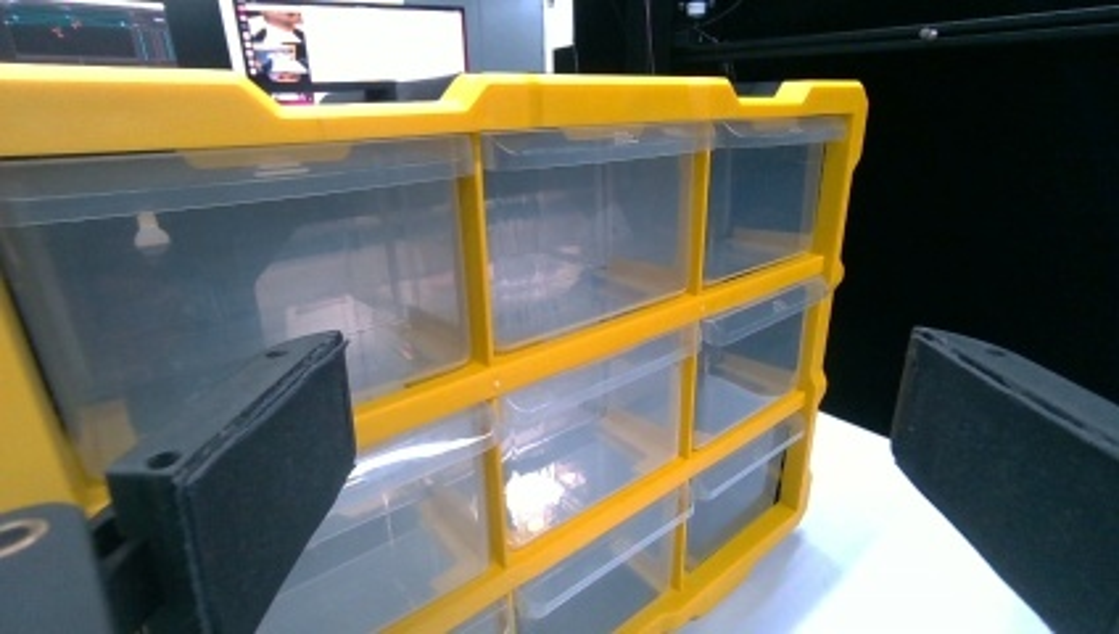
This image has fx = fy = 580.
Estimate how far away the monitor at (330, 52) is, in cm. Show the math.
Real size ≈ 62.7 cm
Edge pixels: (230, 52), (465, 52)
Size in pixels = 465 − 230 = 235 px
Depth = focal length × real size ÷ size in pixels = 580 × 62.7 ÷ 235 = 154.7 cm
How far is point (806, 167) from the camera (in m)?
0.326
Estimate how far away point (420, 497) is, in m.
0.214
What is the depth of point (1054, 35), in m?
0.742
